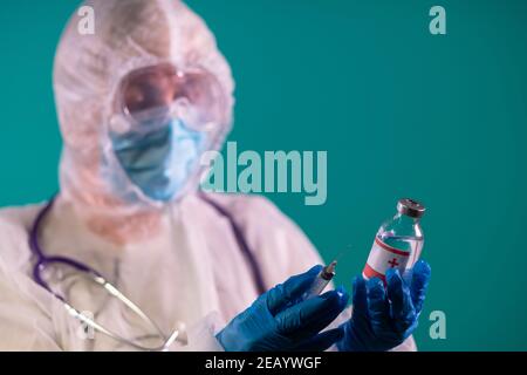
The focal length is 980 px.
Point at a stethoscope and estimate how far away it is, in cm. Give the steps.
Position in the image: (116, 292)
Endpoints: (34, 278), (264, 287)
Size in the image = sqrt((264 - 34)^2 + (287 - 278)^2) = 230 px
Physical size ≈ 32.2 cm
Depth = focal length * physical size / size in the image = 980 * 32.2 / 230 = 137.2 cm
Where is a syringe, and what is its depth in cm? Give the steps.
Position in the image: (321, 281)
Endpoints: (306, 299), (335, 260)
Size in the image = sqrt((335 - 306)^2 + (299 - 260)^2) = 49 px
Physical size ≈ 5.9 cm
Depth = focal length * physical size / size in the image = 980 * 5.9 / 49 = 118.0 cm
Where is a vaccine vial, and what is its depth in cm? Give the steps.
Position in the image: (397, 241)
Endpoints: (367, 279), (419, 203)
Size in the image = sqrt((419 - 367)^2 + (279 - 203)^2) = 92 px
Physical size ≈ 11.3 cm
Depth = focal length * physical size / size in the image = 980 * 11.3 / 92 = 120.4 cm
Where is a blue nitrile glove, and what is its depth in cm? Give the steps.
Position in the image: (287, 319)
Endpoints: (218, 340), (347, 301)
Size in the image = sqrt((347 - 218)^2 + (340 - 301)^2) = 135 px
Physical size ≈ 16.5 cm
Depth = focal length * physical size / size in the image = 980 * 16.5 / 135 = 119.8 cm
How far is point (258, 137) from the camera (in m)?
1.46
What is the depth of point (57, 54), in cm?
137.0
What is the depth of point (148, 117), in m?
1.35
